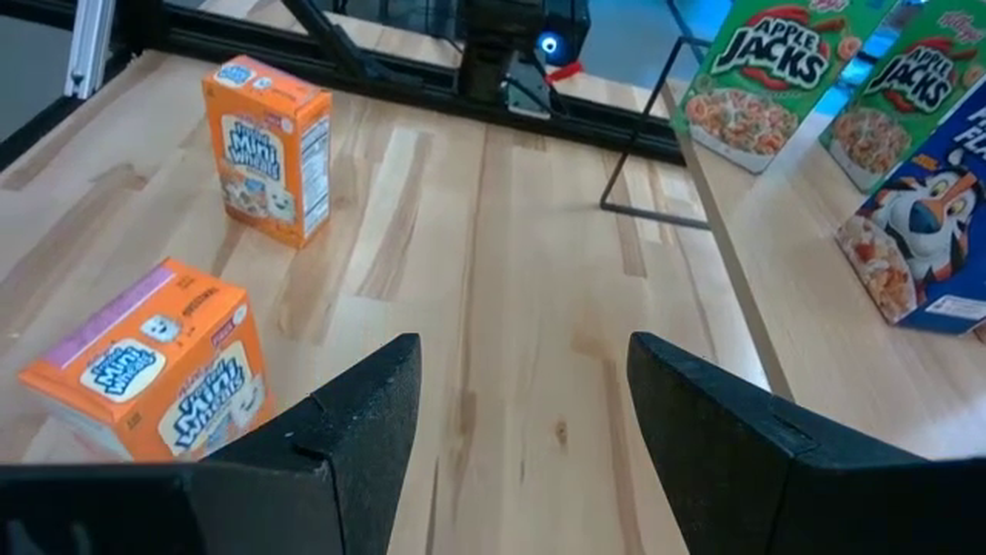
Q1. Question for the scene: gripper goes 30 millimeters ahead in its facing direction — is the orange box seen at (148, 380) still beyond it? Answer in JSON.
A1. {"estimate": true}

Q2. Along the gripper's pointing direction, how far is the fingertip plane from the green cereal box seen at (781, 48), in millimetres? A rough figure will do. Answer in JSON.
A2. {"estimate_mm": 237}

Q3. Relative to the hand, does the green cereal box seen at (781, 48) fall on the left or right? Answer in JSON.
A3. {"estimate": "right"}

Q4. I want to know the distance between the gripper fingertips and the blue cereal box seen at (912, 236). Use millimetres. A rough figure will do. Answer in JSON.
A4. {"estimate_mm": 262}

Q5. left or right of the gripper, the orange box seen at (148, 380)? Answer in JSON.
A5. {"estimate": "left"}

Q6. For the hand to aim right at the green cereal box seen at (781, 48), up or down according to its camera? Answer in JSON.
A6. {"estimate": "up"}

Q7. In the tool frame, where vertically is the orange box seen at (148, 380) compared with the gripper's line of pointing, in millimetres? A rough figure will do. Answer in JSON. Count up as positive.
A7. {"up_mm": -48}

